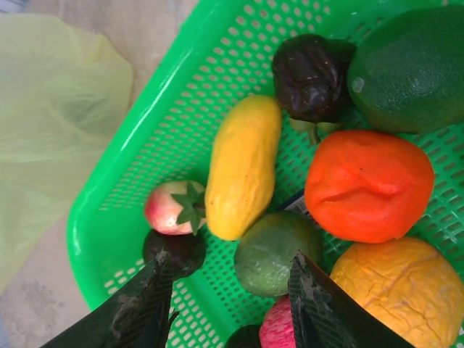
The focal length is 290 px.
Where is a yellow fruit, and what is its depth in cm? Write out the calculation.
Position in the image: (242, 167)
Edge pixels: (231, 240), (255, 96)
Span in the image = √((255 - 231)² + (240 - 96)²) = 146 px
Real span ≈ 11.7 cm
Distance = focal length · real span / span in the image = 290 · 11.7 / 146 = 23.2 cm
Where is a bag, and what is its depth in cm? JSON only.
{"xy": [67, 81], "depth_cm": 39.1}
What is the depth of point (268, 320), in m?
0.21
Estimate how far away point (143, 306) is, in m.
0.07
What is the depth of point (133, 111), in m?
0.20
